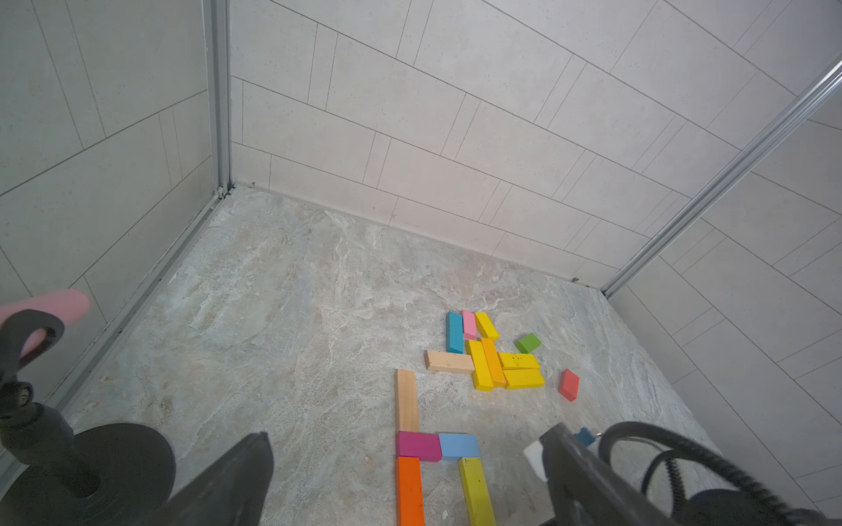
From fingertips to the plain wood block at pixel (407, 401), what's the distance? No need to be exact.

34cm

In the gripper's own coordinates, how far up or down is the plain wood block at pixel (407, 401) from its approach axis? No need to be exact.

25cm down

